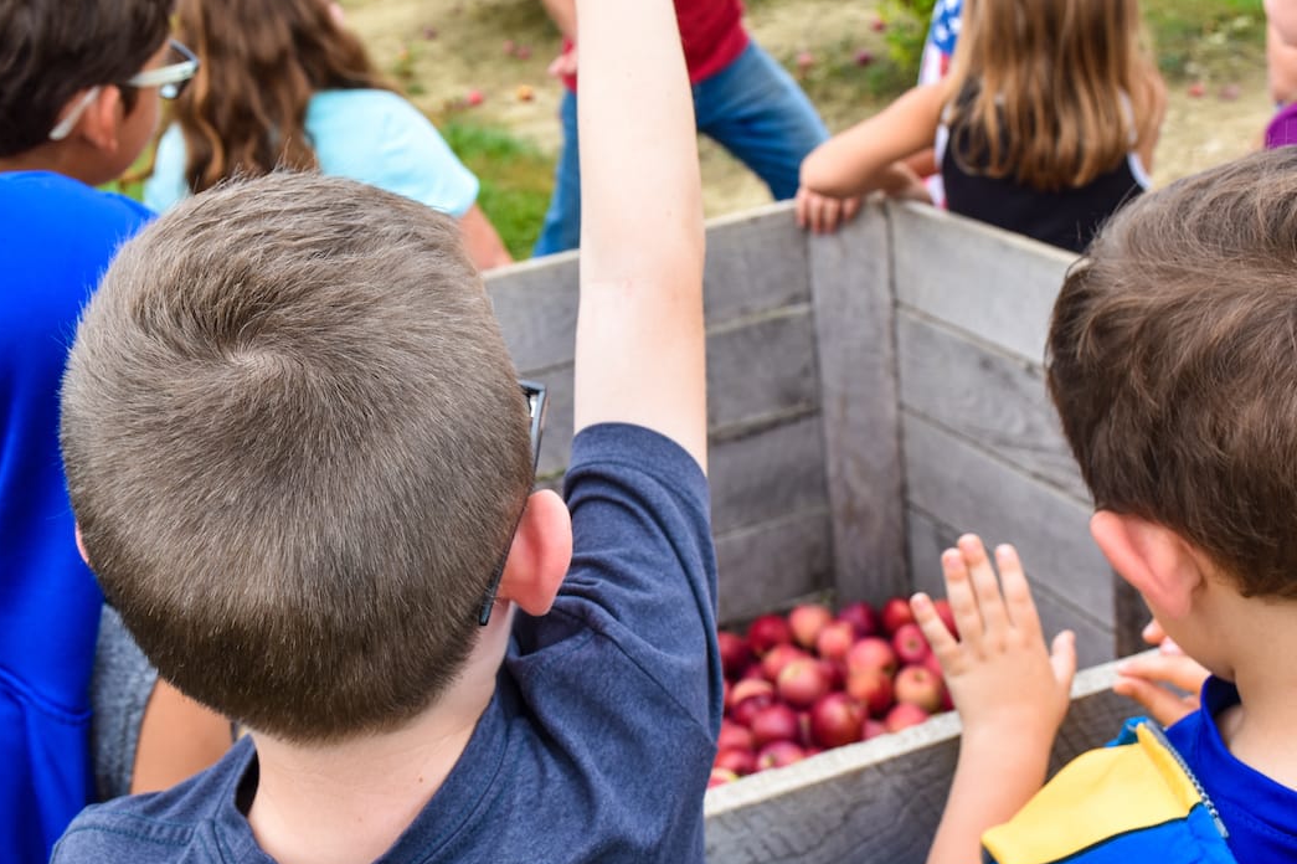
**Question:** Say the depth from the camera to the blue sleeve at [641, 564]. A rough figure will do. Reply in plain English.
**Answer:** From the viewpoint of this photo, the blue sleeve at [641, 564] is 86 centimeters away.

